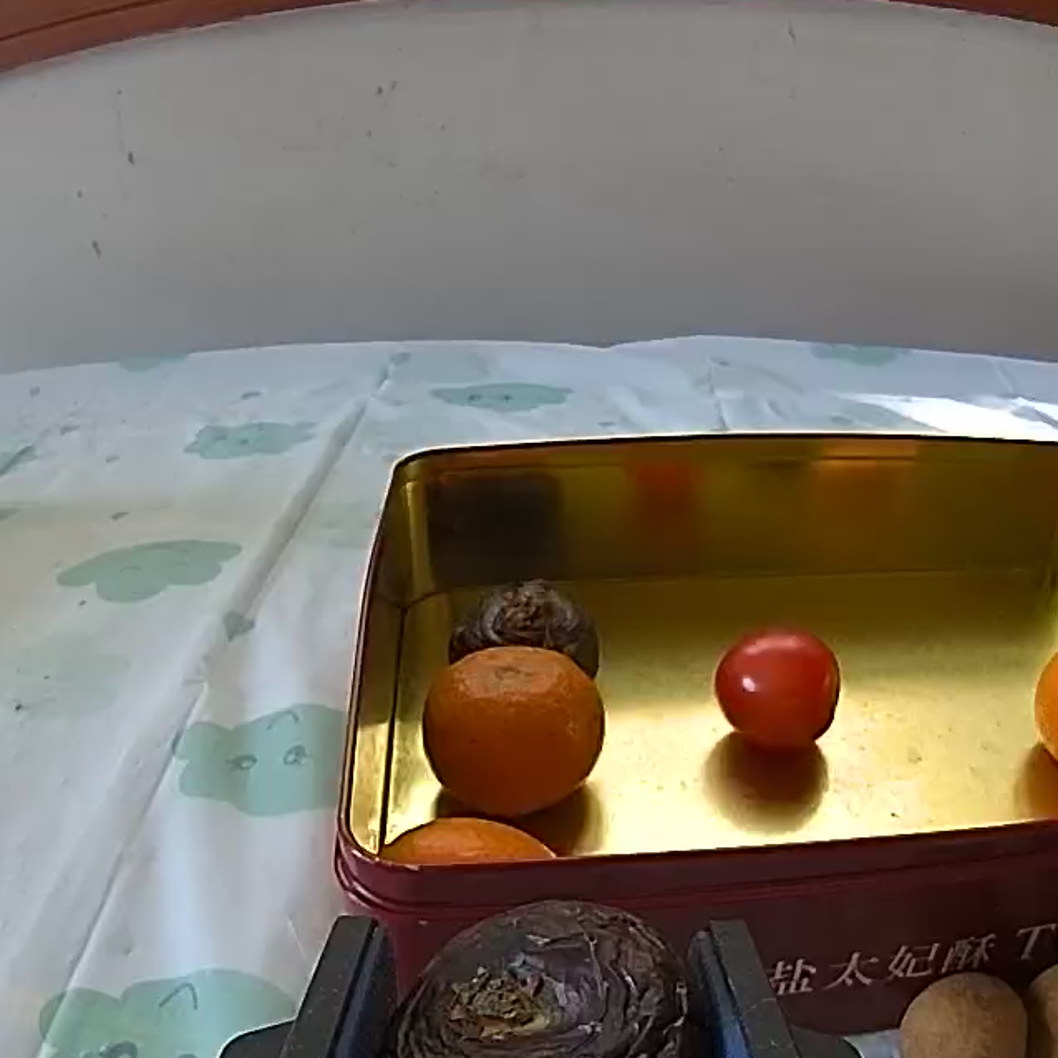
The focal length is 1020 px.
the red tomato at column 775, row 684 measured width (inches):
1.2
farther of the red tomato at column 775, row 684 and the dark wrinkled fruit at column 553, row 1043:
red tomato
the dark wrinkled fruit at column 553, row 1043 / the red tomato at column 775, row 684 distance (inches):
6.1
